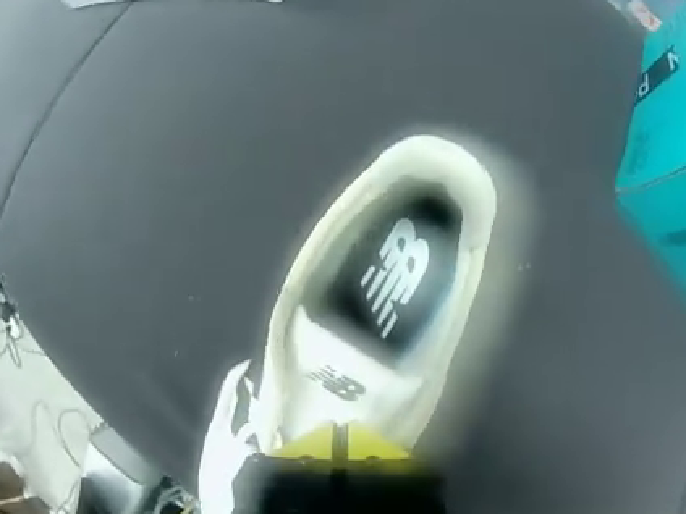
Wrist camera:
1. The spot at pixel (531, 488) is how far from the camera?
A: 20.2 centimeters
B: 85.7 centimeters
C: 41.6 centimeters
A
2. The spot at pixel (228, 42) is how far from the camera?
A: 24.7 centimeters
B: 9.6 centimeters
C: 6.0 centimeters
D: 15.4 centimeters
A
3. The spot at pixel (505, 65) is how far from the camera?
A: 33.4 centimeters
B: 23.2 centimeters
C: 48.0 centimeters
B
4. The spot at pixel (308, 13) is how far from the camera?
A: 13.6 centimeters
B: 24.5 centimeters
B
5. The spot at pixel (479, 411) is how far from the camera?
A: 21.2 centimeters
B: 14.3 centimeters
A
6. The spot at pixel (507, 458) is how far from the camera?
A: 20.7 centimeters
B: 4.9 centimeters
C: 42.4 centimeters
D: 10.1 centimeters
A
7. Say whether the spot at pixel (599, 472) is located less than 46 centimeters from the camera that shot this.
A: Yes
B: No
A
